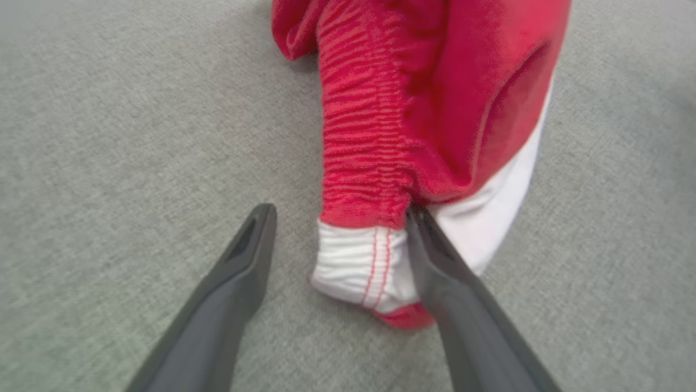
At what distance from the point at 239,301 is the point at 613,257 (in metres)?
0.129

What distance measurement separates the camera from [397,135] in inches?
3.49

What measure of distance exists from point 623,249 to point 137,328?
163 millimetres

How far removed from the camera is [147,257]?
99 mm

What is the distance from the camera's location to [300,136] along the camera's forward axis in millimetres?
133

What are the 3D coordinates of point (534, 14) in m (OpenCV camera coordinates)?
(0.041, -0.040, 0.073)

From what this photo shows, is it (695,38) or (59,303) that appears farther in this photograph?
(695,38)

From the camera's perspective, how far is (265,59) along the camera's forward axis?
165 millimetres

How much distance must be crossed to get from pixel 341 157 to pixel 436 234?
33 mm

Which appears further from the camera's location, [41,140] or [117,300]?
[41,140]

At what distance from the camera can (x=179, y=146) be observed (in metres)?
0.126

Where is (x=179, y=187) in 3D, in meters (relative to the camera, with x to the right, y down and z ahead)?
(-0.057, -0.003, 0.114)

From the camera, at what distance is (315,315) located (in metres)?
0.095

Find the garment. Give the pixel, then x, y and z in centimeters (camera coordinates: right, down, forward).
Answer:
[462,55], at (2.7, -3.3, 7.8)

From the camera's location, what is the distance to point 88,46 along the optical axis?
0.166m

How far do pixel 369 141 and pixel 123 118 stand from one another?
0.347 ft

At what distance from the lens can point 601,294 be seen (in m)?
0.111

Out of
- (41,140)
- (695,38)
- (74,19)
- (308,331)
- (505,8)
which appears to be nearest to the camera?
(505,8)
